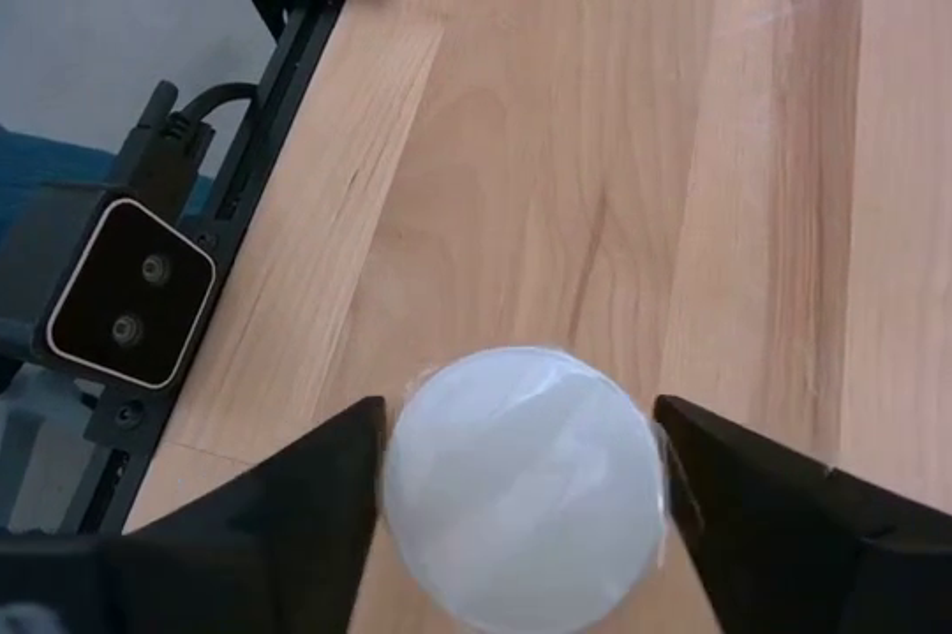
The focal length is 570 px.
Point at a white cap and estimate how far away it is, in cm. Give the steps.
Location: (524, 467)
Opposite edges: (383, 490), (665, 490)
Size in the image = 665 - 383 = 282 px
Physical size ≈ 4.4 cm
Distance = focal length × physical size / size in the image = 570 × 4.4 / 282 = 8.9 cm
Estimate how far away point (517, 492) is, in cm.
8.8
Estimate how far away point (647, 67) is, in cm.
19.4
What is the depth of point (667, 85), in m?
0.191
